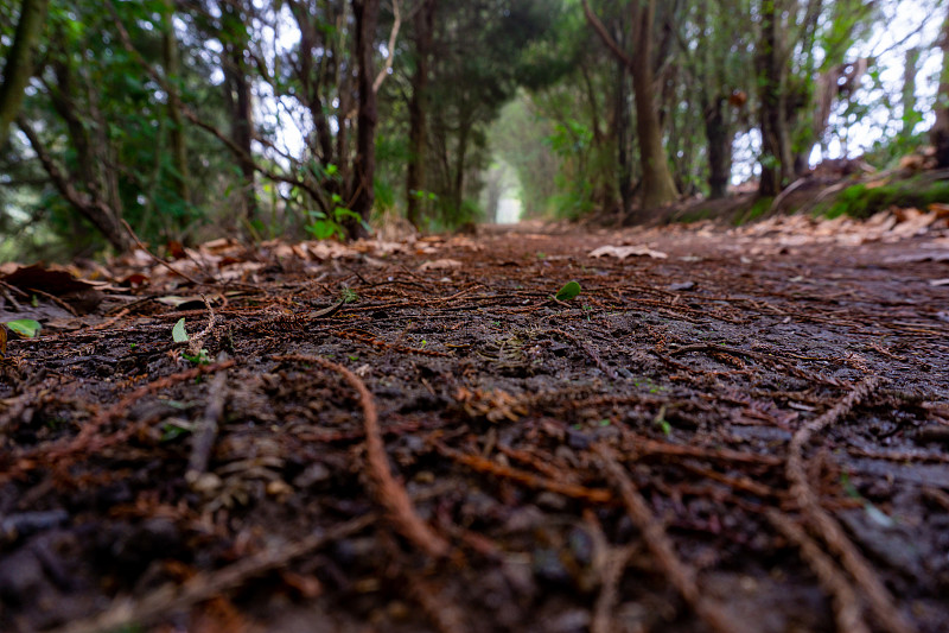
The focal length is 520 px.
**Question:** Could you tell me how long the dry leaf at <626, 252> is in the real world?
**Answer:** It's about 4.7 inches long.

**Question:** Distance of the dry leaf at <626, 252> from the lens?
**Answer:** Its depth is about 31.1 inches.

